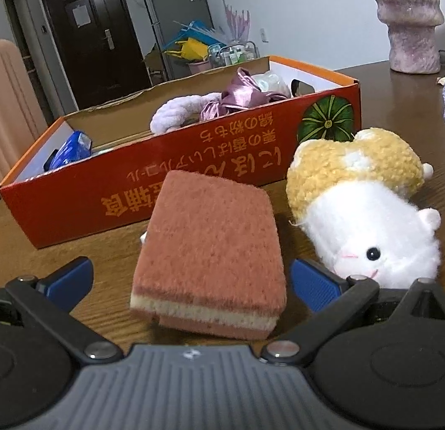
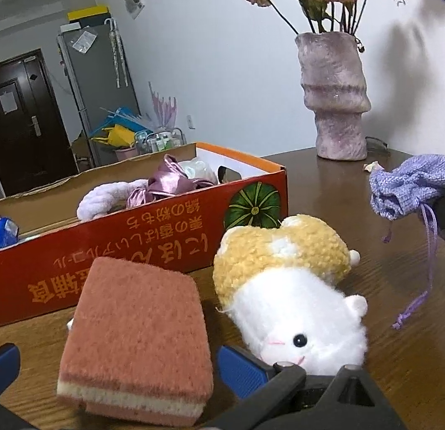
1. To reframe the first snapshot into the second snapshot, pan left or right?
right
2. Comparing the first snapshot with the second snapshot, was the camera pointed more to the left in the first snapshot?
yes
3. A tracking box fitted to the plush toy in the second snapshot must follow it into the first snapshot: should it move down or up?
up
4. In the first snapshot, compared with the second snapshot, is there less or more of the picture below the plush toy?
more
